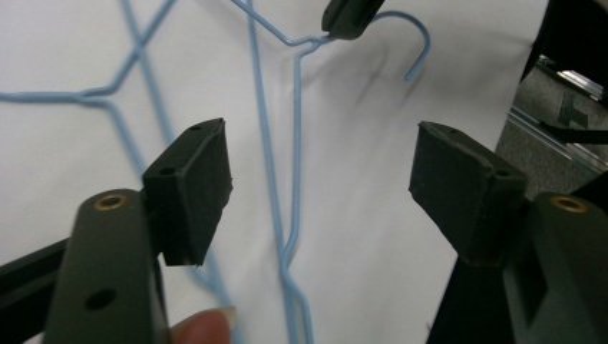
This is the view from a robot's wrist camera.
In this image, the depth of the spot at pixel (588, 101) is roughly 123.0 centimetres.
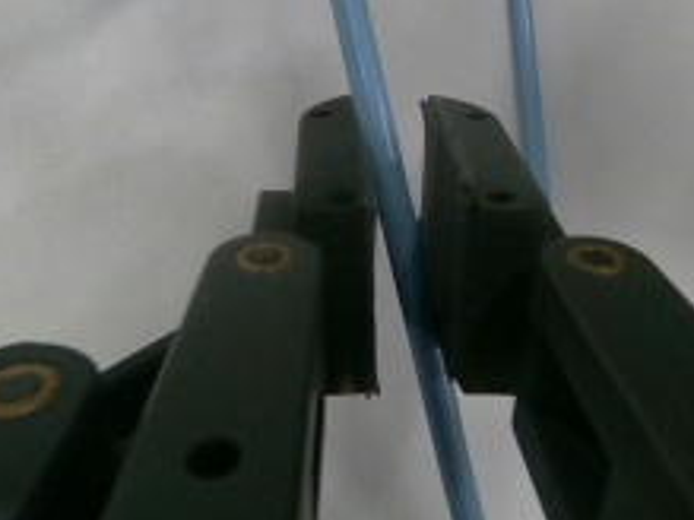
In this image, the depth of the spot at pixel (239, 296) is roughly 7.3 centimetres.
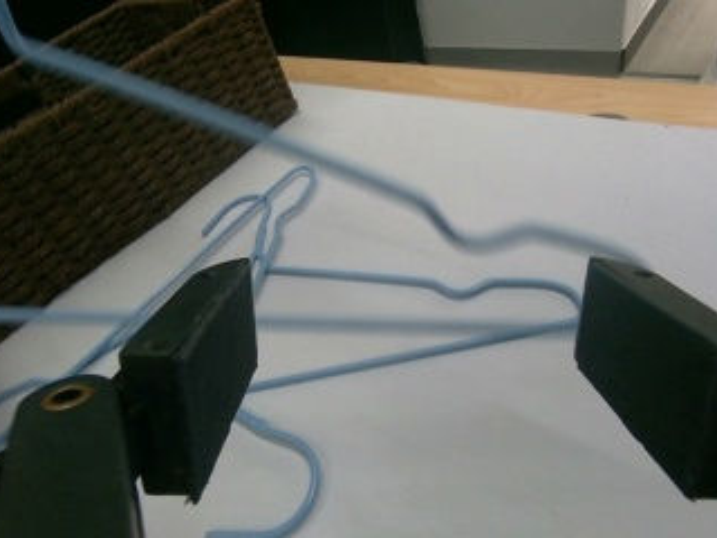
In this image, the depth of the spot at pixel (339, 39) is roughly 159.2 centimetres.
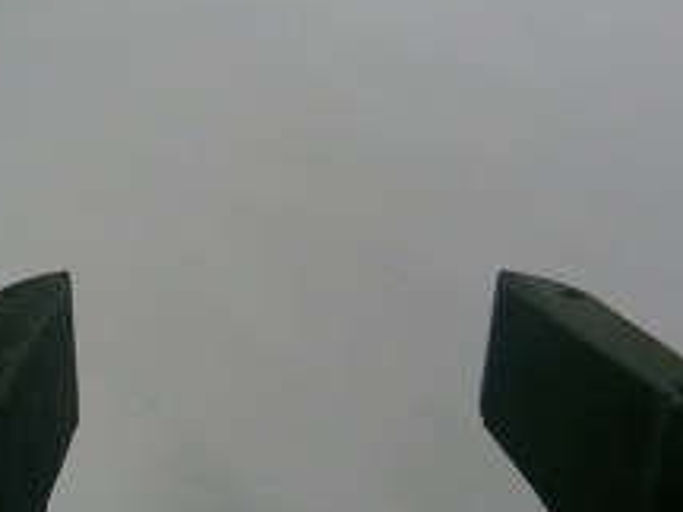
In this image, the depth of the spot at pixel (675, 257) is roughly 22.3 centimetres.
